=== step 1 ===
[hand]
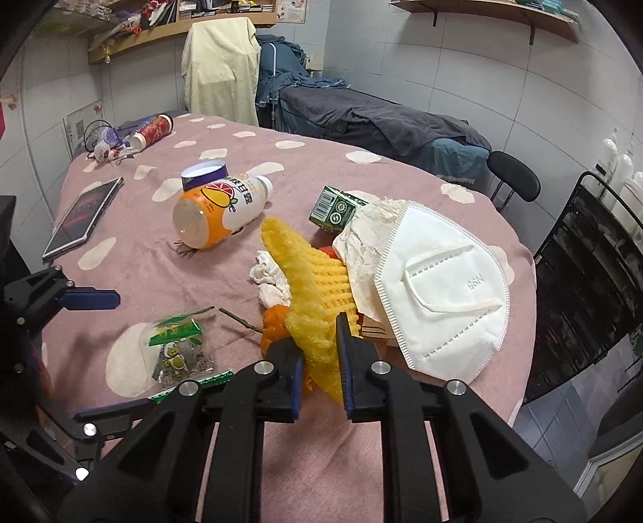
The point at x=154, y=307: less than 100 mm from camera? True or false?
false
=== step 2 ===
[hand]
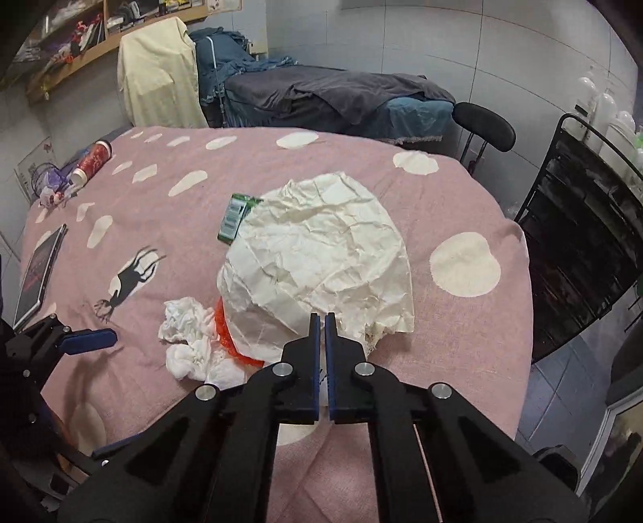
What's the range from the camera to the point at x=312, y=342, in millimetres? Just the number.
97
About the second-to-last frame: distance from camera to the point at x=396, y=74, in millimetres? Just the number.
1388
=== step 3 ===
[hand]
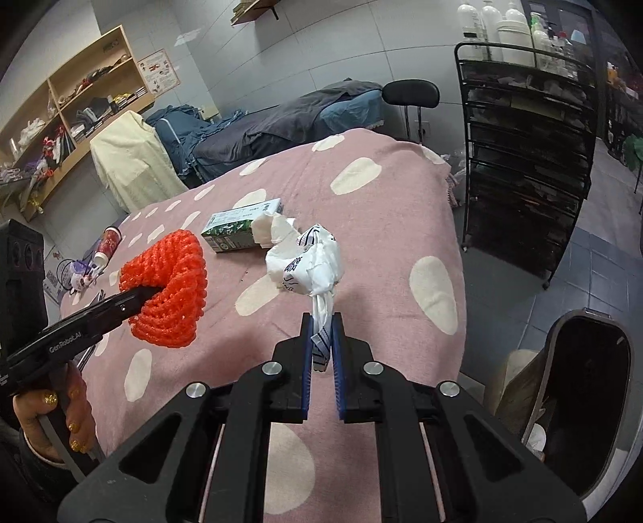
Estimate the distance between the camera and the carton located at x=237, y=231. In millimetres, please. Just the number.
303
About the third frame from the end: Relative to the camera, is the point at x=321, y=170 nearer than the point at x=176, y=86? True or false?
true
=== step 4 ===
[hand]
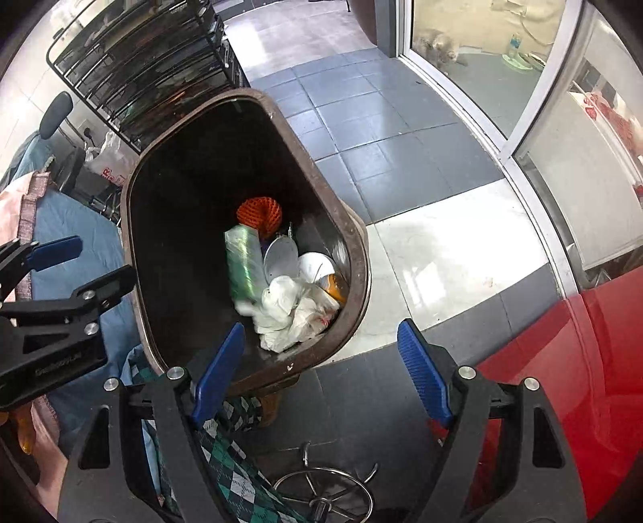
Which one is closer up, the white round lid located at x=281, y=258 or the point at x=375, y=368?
white round lid located at x=281, y=258
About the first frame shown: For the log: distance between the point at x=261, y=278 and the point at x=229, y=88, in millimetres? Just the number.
1474
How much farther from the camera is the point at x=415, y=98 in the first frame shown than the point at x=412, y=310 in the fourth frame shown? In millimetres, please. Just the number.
682
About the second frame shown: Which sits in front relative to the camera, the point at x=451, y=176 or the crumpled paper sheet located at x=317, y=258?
crumpled paper sheet located at x=317, y=258
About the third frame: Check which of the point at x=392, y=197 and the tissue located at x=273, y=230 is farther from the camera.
point at x=392, y=197
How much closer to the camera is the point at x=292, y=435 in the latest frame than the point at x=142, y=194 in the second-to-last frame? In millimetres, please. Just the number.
667
